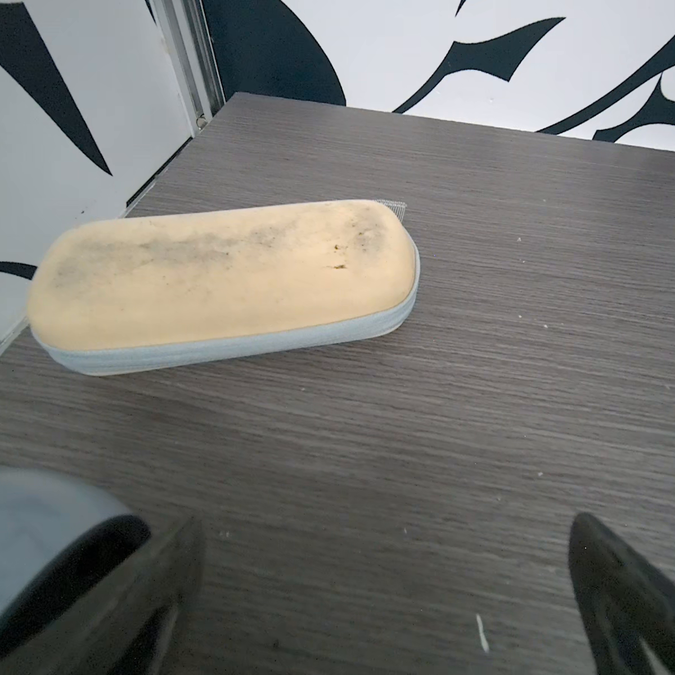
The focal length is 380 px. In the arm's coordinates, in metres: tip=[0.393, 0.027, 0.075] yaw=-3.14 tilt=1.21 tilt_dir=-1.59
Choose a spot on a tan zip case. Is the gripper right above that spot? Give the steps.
Tan zip case: pixel (225, 280)
Going straight down, the gripper lands at: (368, 585)
Error right in the image ≈ -0.068 m
Error up in the image ≈ 0.102 m
Image right, in the arm's axes = (cos(yaw), sin(yaw)) = (cos(-3.14), sin(-3.14)) = (-1.000, -0.002)
Image up, in the arm's axes = (-sin(yaw), cos(yaw)) = (0.002, -1.000)
Move = error right × image right + error up × image up = -0.068 × (-1.000, -0.002) + 0.102 × (0.002, -1.000) = (0.068, -0.102) m
Goal = tip + move = (0.393, 0.027) + (0.068, -0.102) = (0.461, -0.075) m
Distance to move = √(0.068² + (-0.102)²) = 0.123 m
Lined up (within 0.02 m)? 0.123 ≥ 0.02, so no
